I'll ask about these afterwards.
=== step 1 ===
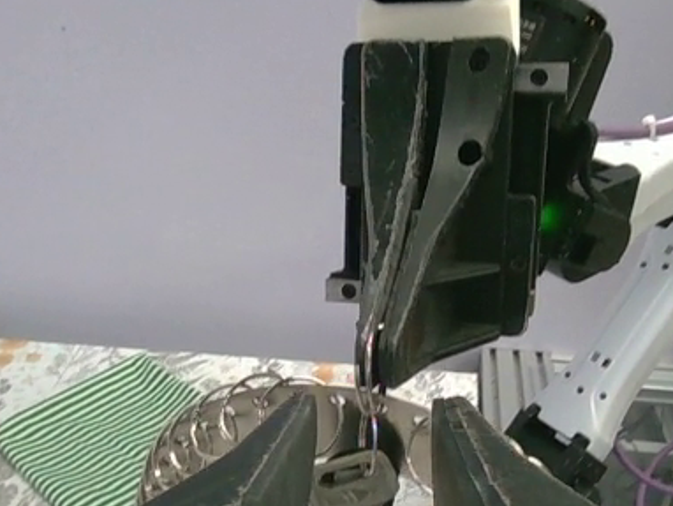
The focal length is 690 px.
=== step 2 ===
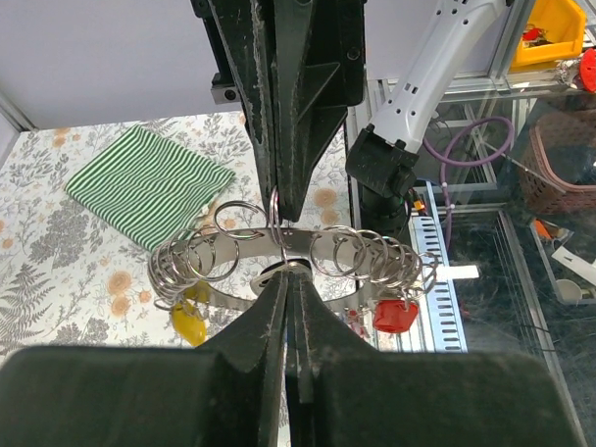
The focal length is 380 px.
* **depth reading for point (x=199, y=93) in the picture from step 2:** 816 millimeters.
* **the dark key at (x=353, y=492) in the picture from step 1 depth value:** 160 millimeters.
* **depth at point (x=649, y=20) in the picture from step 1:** 684 millimeters.
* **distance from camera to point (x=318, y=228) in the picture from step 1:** 840 millimeters.
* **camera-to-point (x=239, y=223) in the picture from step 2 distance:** 629 millimeters.
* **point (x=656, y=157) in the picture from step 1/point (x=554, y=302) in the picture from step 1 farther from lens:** Point (x=554, y=302) in the picture from step 1.
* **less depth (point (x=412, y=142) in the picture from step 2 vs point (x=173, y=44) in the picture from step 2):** Point (x=412, y=142) in the picture from step 2.
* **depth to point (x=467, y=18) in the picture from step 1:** 241 millimeters.
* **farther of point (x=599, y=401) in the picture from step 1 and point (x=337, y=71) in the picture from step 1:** Point (x=337, y=71) in the picture from step 1.
